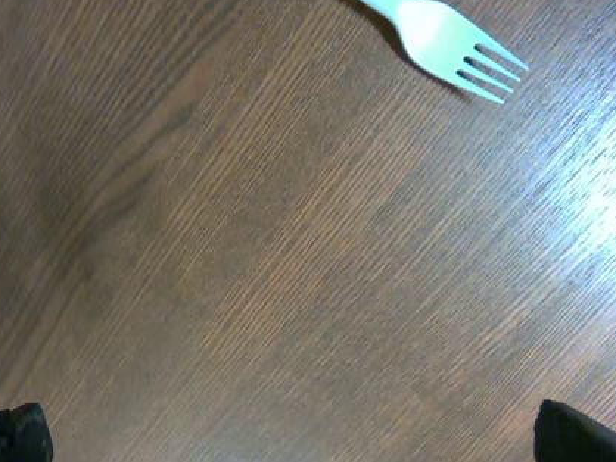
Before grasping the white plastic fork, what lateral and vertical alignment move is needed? right: 6.9 centimetres, up: 7.1 centimetres
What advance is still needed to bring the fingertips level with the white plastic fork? 15.4 centimetres
